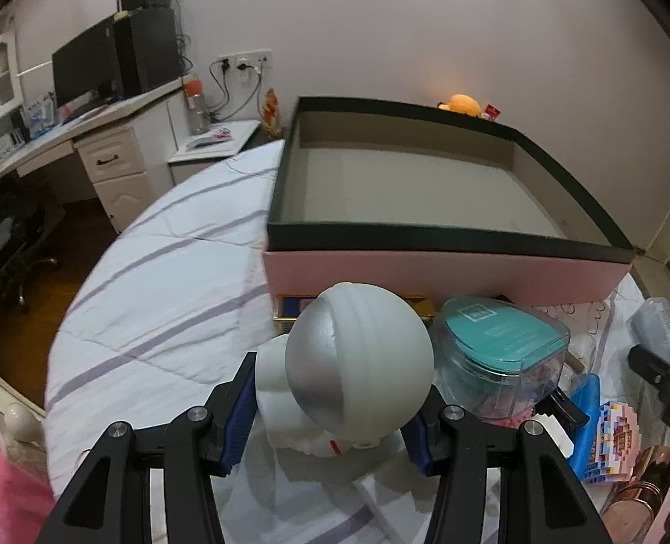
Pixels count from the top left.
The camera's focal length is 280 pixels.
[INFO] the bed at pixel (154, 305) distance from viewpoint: 6 inches.
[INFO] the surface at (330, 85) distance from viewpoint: 41 inches.
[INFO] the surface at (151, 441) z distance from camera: 2 inches.
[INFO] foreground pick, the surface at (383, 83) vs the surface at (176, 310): The surface at (176, 310).
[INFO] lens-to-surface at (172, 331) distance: 5 inches.
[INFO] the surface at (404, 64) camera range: 38 inches.
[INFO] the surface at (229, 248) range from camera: 7 inches.
